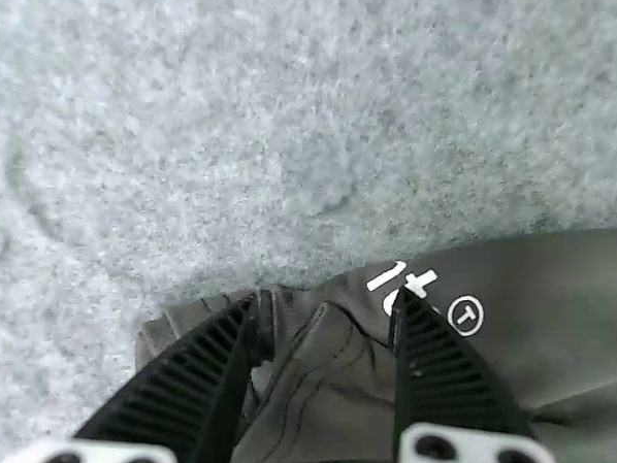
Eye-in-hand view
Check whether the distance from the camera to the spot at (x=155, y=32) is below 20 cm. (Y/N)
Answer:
Y
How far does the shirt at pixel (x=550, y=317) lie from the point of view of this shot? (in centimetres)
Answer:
Along the camera's viewing axis, the shirt at pixel (x=550, y=317) is 14.6 cm out.
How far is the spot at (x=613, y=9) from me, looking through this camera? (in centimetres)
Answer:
The z-distance from the camera to the spot at (x=613, y=9) is 13.3 cm.
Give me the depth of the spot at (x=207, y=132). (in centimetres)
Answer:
From where the picture was taken, the spot at (x=207, y=132) is about 14.1 cm away.
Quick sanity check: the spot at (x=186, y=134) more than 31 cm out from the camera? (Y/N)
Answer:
N
